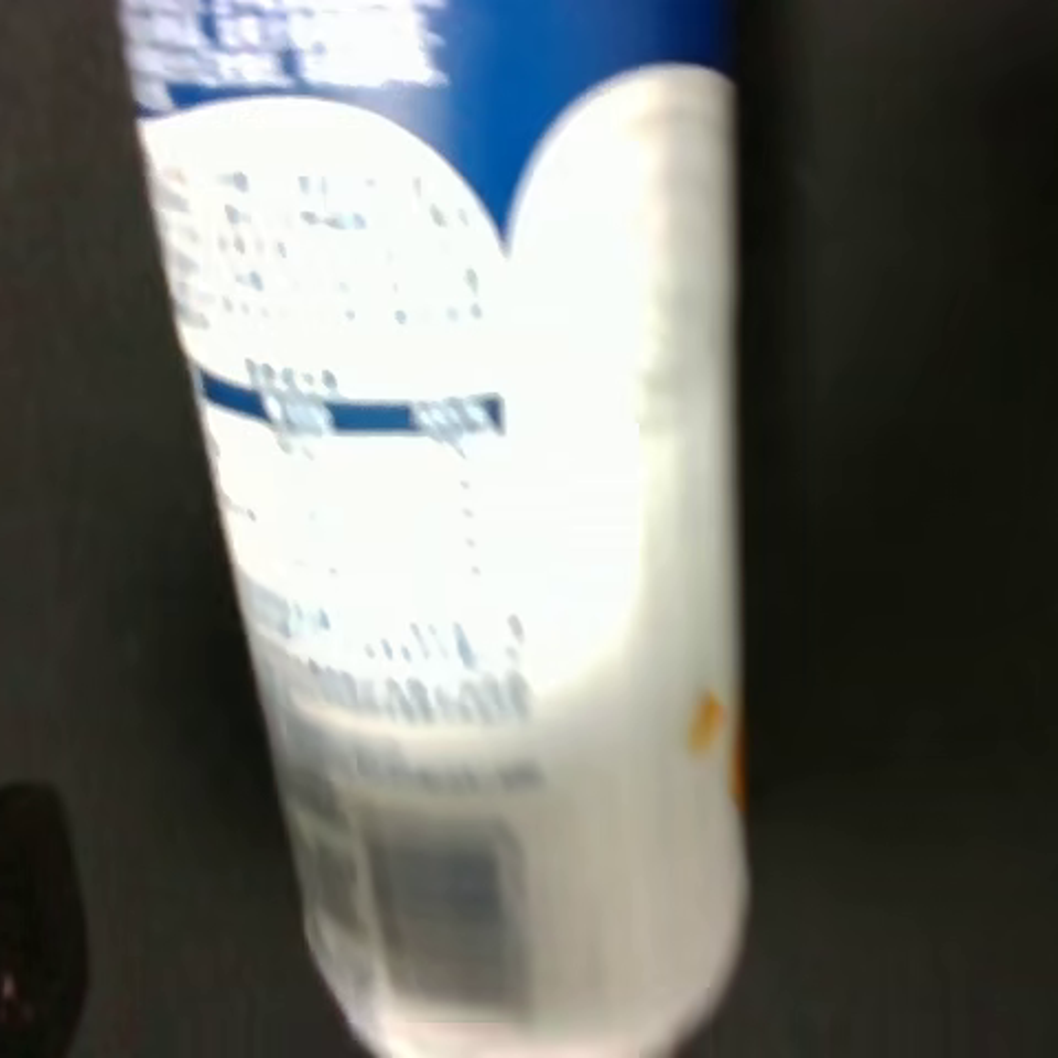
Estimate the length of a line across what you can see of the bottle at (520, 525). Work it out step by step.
Actual span ≈ 4.7 cm
Opposite edges: (226, 531), (733, 522)
Span in the image = √((733 - 226)² + (531 - 522)²) = 507 px
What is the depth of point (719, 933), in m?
0.146
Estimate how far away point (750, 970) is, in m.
0.194
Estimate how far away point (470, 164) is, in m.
0.096
